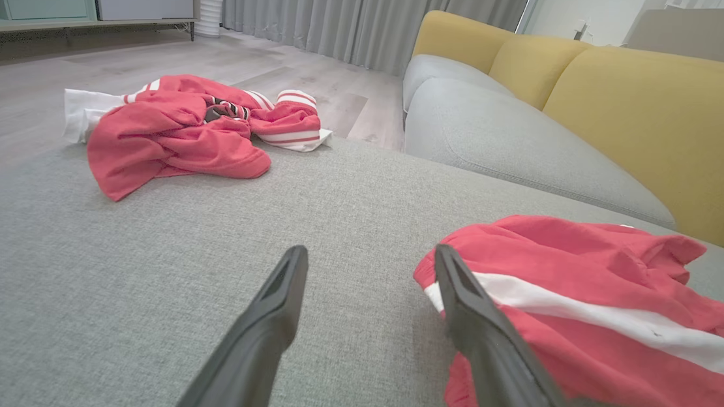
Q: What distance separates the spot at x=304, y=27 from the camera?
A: About 351.5 centimeters.
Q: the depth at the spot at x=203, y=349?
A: About 15.5 centimeters.
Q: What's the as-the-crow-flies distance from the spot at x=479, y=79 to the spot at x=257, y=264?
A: About 194.8 centimeters.
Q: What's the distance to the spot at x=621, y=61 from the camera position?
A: About 110.4 centimeters.
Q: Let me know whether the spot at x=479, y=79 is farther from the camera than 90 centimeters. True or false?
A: True.
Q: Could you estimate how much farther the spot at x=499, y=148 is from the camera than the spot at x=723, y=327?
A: About 46.3 centimeters.
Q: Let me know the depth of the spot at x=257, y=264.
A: About 20.5 centimeters.
